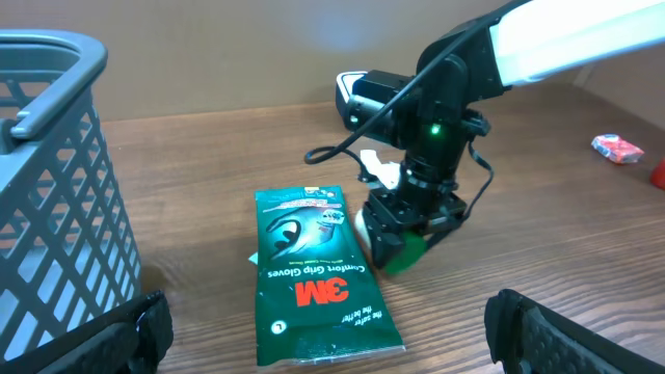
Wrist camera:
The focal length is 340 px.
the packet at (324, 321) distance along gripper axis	172 millimetres
